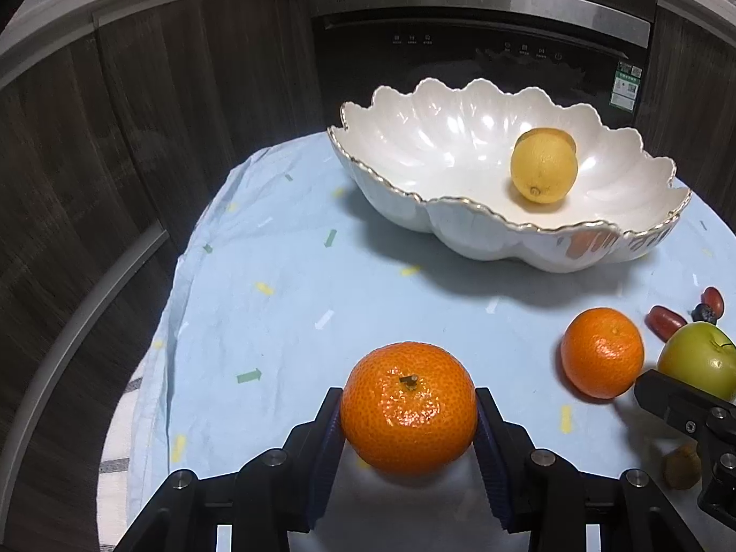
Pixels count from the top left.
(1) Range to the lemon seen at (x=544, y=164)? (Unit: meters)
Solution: ~0.205 m.
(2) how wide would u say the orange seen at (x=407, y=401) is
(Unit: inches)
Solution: ~1.7 in.
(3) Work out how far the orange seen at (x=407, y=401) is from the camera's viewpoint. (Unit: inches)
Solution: ~3.6 in.
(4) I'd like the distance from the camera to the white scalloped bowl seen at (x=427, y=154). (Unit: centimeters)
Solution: ~28.6 cm.
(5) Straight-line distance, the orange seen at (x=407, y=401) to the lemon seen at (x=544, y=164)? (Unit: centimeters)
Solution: ~20.0 cm.
